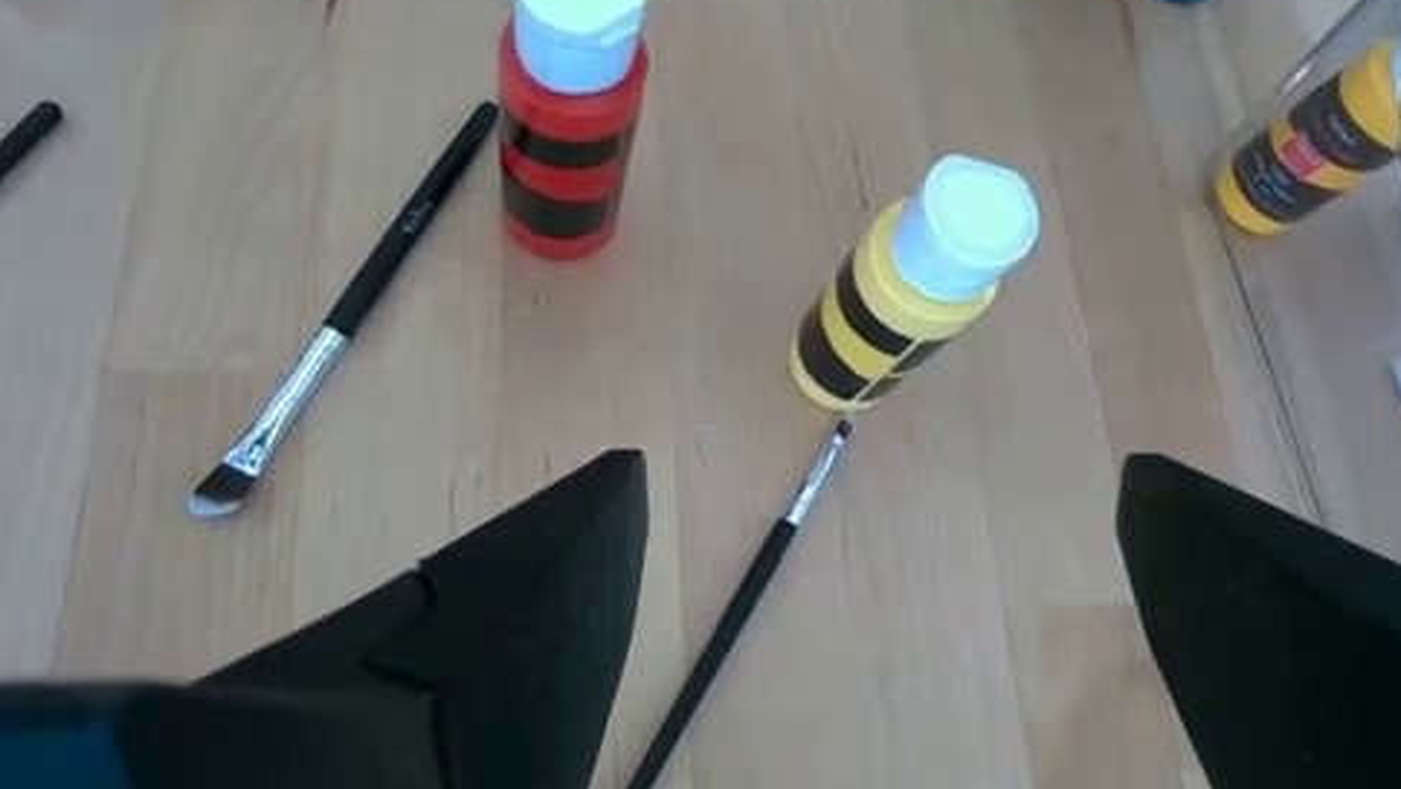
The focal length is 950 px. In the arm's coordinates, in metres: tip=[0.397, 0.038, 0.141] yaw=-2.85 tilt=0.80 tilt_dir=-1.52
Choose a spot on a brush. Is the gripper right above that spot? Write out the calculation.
Brush: pixel (738, 616)
Where the gripper would land: (700, 632)
Gap right in the picture ≈ 0.009 m
Gap up in the picture ≈ 0.005 m
Picture right, in the arm's axes = (cos(yaw), sin(yaw)) = (cos(-2.85), sin(-2.85)) = (-0.958, -0.287)
Picture up, in the arm's axes = (-sin(yaw), cos(yaw)) = (0.287, -0.958)
Move = gap right * picture right + gap up * picture up = 0.009 * (-0.958, -0.287) + 0.005 * (0.287, -0.958) = (-0.007, -0.007) m
Target = tip + move = (0.397, 0.038) + (-0.007, -0.007) = (0.390, 0.031) m
Length of the move = sqrt((-0.007)^2 + (-0.007)^2) = 0.010 m
Lined up (within 0.02 m)? 0.010 < 0.02, so yes
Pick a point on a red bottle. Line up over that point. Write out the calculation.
Red bottle: pixel (572, 94)
Where the gripper would land: (700, 632)
Gap right in the picture ≈ -0.045 m
Gap up in the picture ≈ 0.103 m
Picture right, in the arm's axes = (cos(yaw), sin(yaw)) = (cos(-2.85), sin(-2.85)) = (-0.958, -0.287)
Picture up, in the arm's axes = (-sin(yaw), cos(yaw)) = (0.287, -0.958)
Move = gap right * picture right + gap up * picture up = -0.045 * (-0.958, -0.287) + 0.103 * (0.287, -0.958) = (0.073, -0.086) m
Target = tip + move = (0.397, 0.038) + (0.073, -0.086) = (0.470, -0.048) m
Length of the move = sqrt(0.073^2 + (-0.086)^2) = 0.113 m
Lined up before the move (within 0.02 m)? 0.113 >= 0.02, so no
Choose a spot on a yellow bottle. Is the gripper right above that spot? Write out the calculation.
Yellow bottle: pixel (918, 279)
Where the gripper would land: (700, 632)
Gap right in the picture ≈ 0.033 m
Gap up in the picture ≈ 0.068 m
Picture right, in the arm's axes = (cos(yaw), sin(yaw)) = (cos(-2.85), sin(-2.85)) = (-0.958, -0.287)
Picture up, in the arm's axes = (-sin(yaw), cos(yaw)) = (0.287, -0.958)
Move = gap right * picture right + gap up * picture up = 0.033 * (-0.958, -0.287) + 0.068 * (0.287, -0.958) = (-0.012, -0.075) m
Target = tip + move = (0.397, 0.038) + (-0.012, -0.075) = (0.385, -0.037) m
Length of the move = sqrt((-0.012)^2 + (-0.075)^2) = 0.076 m
Lined up (within 0.02 m)? 0.076 >= 0.02, so no
